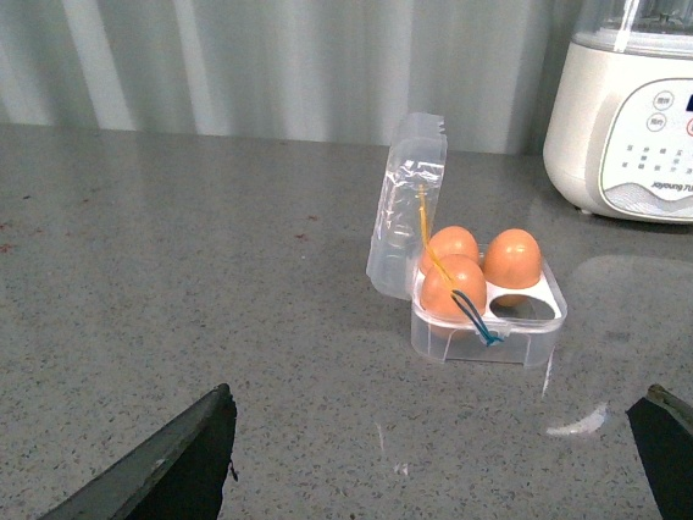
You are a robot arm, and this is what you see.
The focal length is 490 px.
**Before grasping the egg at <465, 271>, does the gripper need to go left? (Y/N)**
N

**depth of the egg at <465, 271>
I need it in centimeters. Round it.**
about 31 centimeters

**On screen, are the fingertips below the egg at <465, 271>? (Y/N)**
Y

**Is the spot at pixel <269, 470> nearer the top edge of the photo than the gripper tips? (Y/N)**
N

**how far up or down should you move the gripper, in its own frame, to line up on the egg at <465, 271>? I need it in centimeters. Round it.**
down: 7 centimeters

